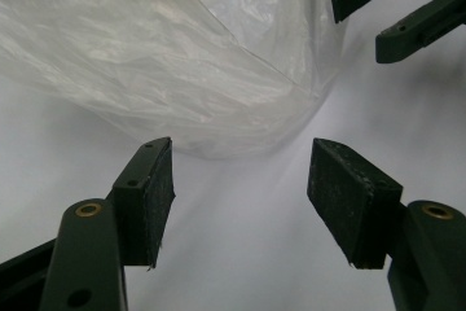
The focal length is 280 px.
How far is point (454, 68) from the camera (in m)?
0.264
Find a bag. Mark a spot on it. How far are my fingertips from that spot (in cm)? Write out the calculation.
Where the fingertips would meet: at (239, 171), depth ≈ 11.2 cm
Bag: at (153, 71), depth ≈ 19.1 cm
Forward = object depth - fingertip depth = 19.1 - 11.2 = 7.9 cm
Right of the fingertips ≈ -5.1 cm
Down from the fingertips ≈ -6.3 cm
Distance = √(forward² + right² + down²) = √(7.9² + (-5.1)² + (-6.3)²) = 11.3 cm
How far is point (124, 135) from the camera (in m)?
0.170
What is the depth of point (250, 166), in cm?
17.8
